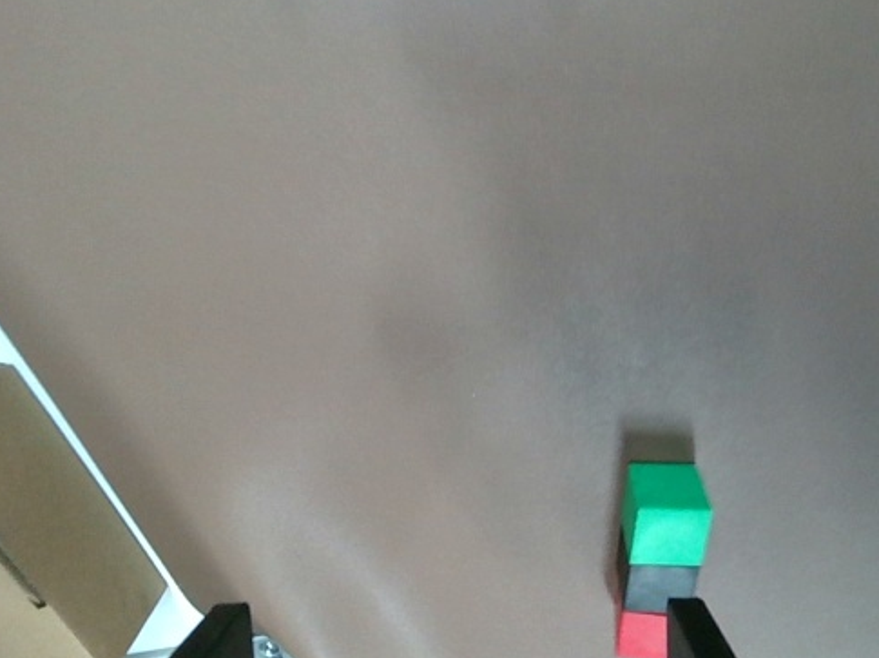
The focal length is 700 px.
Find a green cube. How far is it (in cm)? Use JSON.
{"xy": [666, 503], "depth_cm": 32.6}
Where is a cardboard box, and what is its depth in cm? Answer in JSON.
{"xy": [40, 584], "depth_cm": 33.9}
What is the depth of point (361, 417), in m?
0.348
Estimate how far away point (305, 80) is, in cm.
27.5
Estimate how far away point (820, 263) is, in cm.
30.4
